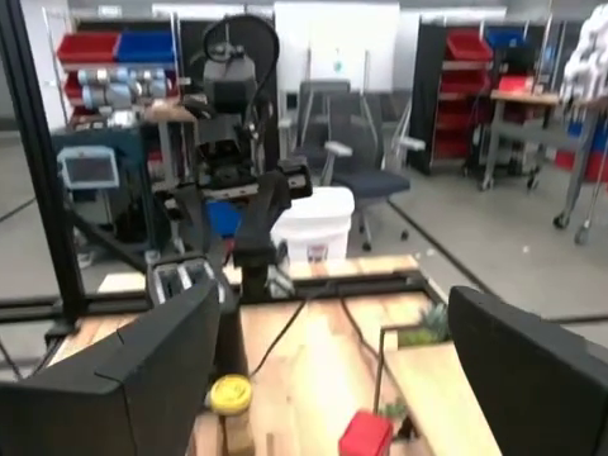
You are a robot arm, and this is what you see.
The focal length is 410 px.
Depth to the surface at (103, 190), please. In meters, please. ~2.53 meters
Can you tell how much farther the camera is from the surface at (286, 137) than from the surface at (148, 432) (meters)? ~3.64 meters
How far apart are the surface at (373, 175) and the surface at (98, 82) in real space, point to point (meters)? ~1.86 meters
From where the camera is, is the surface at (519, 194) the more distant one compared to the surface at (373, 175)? yes
